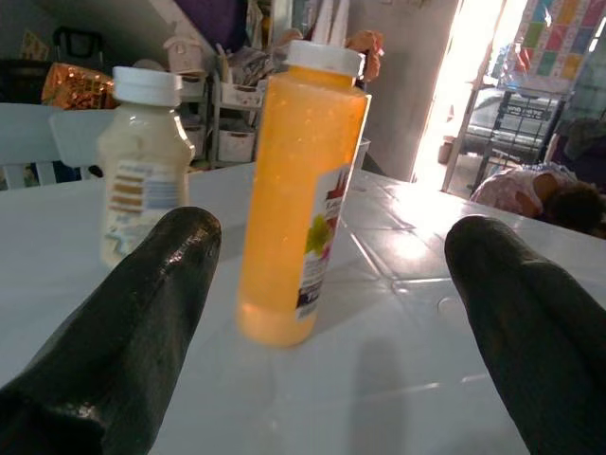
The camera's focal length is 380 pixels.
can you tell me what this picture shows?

a gripper's two dark fingers are reaching over a shiny white table with two white-capped containers on it, in a cluttered room with shelves and chairs behind.

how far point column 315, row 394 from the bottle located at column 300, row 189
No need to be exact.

109 millimeters

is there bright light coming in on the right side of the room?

yes, bright light is coming in through an opening there.

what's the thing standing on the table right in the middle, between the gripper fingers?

it's a tall clear bottle filled with something orange.

